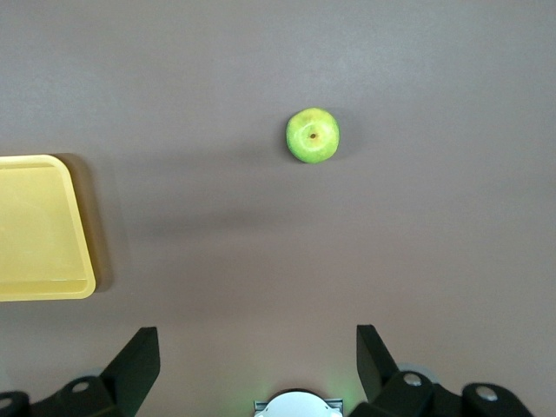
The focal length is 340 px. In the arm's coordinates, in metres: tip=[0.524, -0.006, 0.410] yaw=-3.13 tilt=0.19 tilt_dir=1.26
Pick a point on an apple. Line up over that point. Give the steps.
Apple: at (313, 135)
Spot straight below the gripper: (285, 174)
Gap right in the image ≈ 0.042 m
Gap up in the image ≈ 0.068 m
Image right, in the arm's axes = (cos(yaw), sin(yaw)) = (cos(-3.13), sin(-3.13)) = (-1.000, -0.012)
Image up, in the arm's axes = (-sin(yaw), cos(yaw)) = (0.012, -1.000)
Move = gap right * image right + gap up * image up = 0.042 * (-1.000, -0.012) + 0.068 * (0.012, -1.000) = (-0.041, -0.069) m
Goal = tip + move = (0.524, -0.006) + (-0.041, -0.069) = (0.483, -0.075) m
Length of the move = sqrt((-0.041)^2 + (-0.069)^2) = 0.080 m
Lined up already (within 0.02 m)? 0.080 >= 0.02, so no
